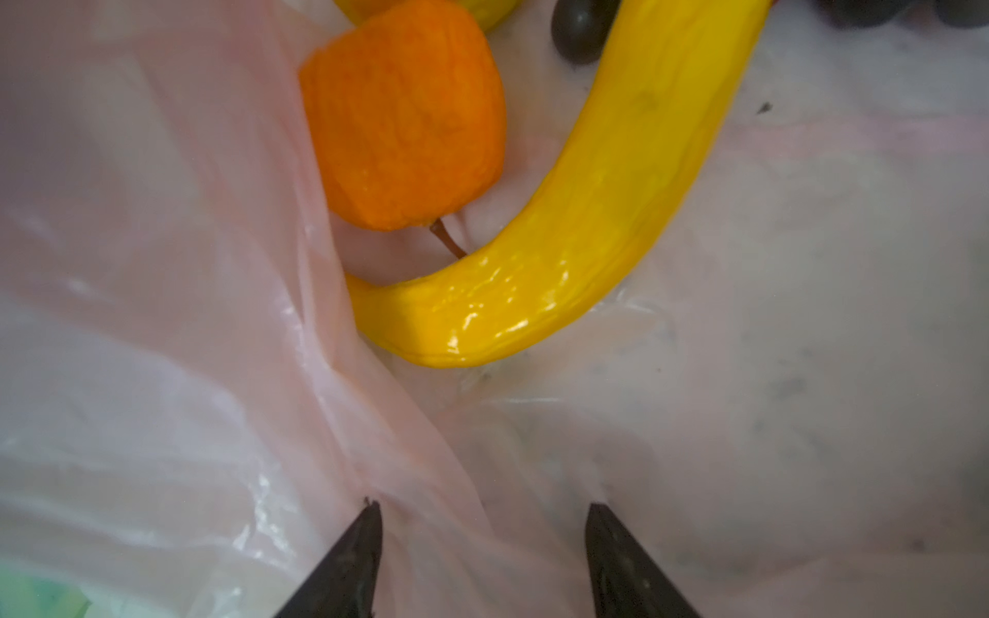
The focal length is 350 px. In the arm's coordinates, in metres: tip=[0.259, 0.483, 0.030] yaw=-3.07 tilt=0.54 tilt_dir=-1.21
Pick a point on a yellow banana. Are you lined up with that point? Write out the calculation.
Yellow banana: pixel (461, 316)
Where the gripper would land: (488, 501)
Offset right in the picture: about -0.004 m
Offset up in the picture: about 0.052 m
Picture right, in the arm's axes = (cos(yaw), sin(yaw)) = (cos(-3.07), sin(-3.07)) = (-0.997, -0.072)
Picture up, in the arm's axes = (-sin(yaw), cos(yaw)) = (0.072, -0.997)
Move = offset right * picture right + offset up * picture up = -0.004 * (-0.997, -0.072) + 0.052 * (0.072, -0.997) = (0.008, -0.052) m
New position = tip + move = (0.259, 0.483) + (0.008, -0.052) = (0.267, 0.431) m
Distance to move = sqrt(0.008^2 + (-0.052)^2) = 0.053 m
Lined up (within 0.02 m)? 0.053 >= 0.02, so no
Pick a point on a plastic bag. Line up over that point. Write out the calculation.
Plastic bag: pixel (760, 400)
Where the gripper would land: (488, 501)
Offset right in the picture: about 0.078 m
Offset up in the picture: about 0.031 m
Picture right, in the arm's axes = (cos(yaw), sin(yaw)) = (cos(-3.07), sin(-3.07)) = (-0.997, -0.072)
Picture up, in the arm's axes = (-sin(yaw), cos(yaw)) = (0.072, -0.997)
Move = offset right * picture right + offset up * picture up = 0.078 * (-0.997, -0.072) + 0.031 * (0.072, -0.997) = (-0.076, -0.037) m
New position = tip + move = (0.259, 0.483) + (-0.076, -0.037) = (0.183, 0.446) m
Distance to move = sqrt((-0.076)^2 + (-0.037)^2) = 0.085 m
Lined up already (within 0.02 m)? 0.085 >= 0.02, so no
